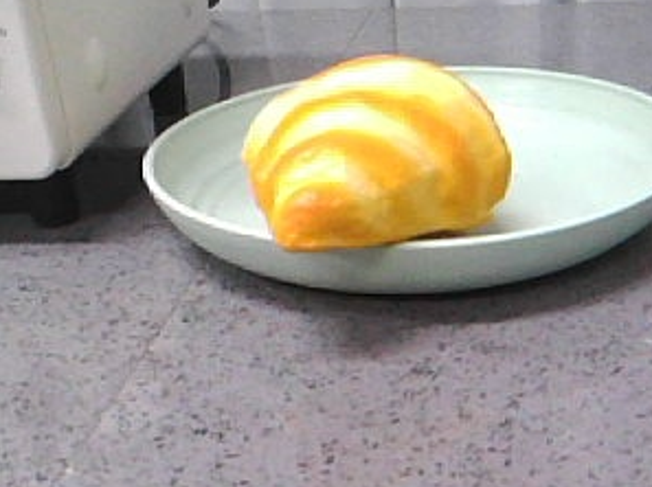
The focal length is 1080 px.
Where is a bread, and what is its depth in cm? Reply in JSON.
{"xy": [376, 154], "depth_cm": 29.8}
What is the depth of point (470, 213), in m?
0.328
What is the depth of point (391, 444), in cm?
27.3
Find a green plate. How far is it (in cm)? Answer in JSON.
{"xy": [593, 174], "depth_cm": 40.8}
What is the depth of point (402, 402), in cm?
28.9
